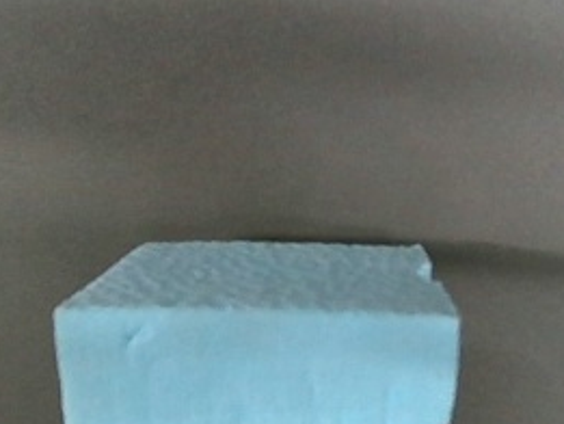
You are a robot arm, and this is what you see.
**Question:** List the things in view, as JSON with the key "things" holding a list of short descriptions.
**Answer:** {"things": ["light blue foam-like block", "plain grey-brown background surface"]}

**Question:** How far away does the blue block at (253,418) sit from the point where this was shot in centimeters?
**Answer:** 12.0 centimetres

**Question:** How far does the blue block at (253,418) sit from the spot at (377,403) in centimeters?
**Answer:** 1.8 centimetres

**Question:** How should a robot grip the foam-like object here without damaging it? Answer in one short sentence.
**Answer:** Grip it gently by two opposite sides, since it looks like soft foam that could dent or tear.

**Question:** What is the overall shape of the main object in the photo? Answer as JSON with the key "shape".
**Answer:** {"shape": "rectangular block"}

